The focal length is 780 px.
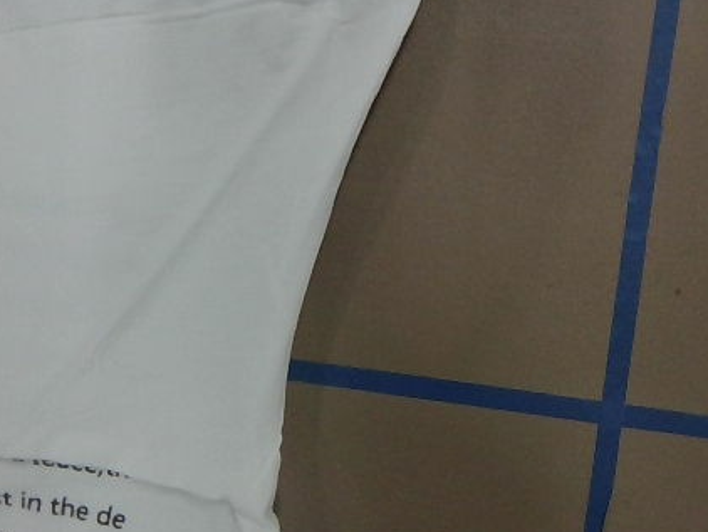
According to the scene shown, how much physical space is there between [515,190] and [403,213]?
0.051 m

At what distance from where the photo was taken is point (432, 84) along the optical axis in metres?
0.340

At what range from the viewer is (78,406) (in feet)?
1.194

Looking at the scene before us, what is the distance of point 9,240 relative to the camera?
365 millimetres

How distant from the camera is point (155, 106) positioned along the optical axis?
0.355 metres

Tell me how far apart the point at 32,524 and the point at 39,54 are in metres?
0.216

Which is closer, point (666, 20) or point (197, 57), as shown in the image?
point (666, 20)

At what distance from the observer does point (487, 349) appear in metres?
0.344

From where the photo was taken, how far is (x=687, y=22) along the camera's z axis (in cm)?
32.5

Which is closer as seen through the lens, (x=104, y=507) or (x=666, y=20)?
(x=666, y=20)

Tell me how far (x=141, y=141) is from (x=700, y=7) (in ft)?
0.834

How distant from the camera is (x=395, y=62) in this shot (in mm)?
342

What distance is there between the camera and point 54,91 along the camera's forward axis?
36.0cm

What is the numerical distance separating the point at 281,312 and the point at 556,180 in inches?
5.30

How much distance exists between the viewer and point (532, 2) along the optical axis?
0.332 m

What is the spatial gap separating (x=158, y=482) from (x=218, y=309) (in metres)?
0.083

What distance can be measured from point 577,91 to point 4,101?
0.857 feet

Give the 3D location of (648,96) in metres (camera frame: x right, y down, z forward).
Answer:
(0.128, -0.074, 0.329)

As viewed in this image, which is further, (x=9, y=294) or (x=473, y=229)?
(x=9, y=294)

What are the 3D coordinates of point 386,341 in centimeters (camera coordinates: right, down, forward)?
(1.5, 3.4, 35.0)

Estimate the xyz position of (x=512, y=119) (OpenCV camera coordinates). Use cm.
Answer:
(7.0, -6.4, 33.6)
